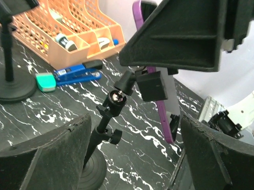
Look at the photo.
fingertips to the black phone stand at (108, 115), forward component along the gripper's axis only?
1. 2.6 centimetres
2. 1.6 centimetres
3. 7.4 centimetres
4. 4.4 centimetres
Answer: 4. 4.4 centimetres
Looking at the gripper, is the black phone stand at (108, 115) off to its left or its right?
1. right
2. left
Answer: 2. left
